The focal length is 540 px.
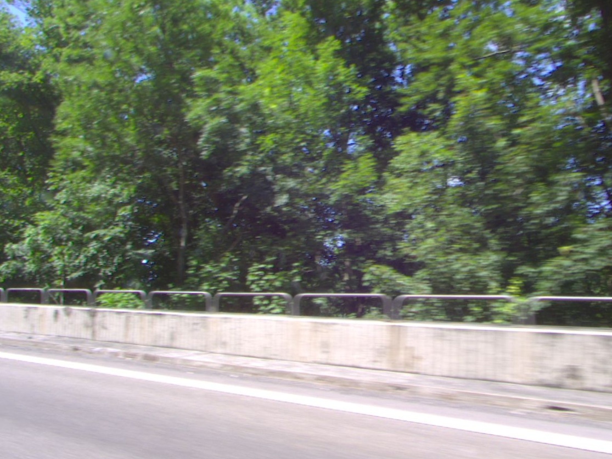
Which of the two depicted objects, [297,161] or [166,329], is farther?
[297,161]

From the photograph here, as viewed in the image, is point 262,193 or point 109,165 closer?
point 262,193

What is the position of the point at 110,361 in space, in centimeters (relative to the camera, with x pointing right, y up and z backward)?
(-355, -235, -1031)

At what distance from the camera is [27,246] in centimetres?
2551

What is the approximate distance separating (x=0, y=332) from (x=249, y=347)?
27.8ft

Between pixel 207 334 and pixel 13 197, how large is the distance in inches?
806

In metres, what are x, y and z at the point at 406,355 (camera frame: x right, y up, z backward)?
(1.46, -1.75, -7.60)

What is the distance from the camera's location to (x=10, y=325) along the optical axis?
15059 millimetres

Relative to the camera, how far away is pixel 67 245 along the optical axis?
22930 mm

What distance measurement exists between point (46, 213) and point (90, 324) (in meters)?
15.9

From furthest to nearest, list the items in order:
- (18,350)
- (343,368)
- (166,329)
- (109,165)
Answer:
1. (109,165)
2. (18,350)
3. (166,329)
4. (343,368)

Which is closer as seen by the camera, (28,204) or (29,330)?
(29,330)

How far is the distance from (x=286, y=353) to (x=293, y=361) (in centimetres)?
22

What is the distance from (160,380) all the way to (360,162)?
33.3 ft

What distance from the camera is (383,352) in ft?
25.7

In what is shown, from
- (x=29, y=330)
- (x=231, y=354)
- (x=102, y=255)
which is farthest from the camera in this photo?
(x=102, y=255)

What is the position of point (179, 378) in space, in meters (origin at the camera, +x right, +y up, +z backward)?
(-1.92, -2.20, -8.46)

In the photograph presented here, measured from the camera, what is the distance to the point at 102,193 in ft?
72.5

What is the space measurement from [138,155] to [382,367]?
1576cm

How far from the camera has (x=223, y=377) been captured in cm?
840

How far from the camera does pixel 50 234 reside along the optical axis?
74.5 ft

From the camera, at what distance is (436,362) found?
23.9 ft

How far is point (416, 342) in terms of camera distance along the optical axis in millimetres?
7489
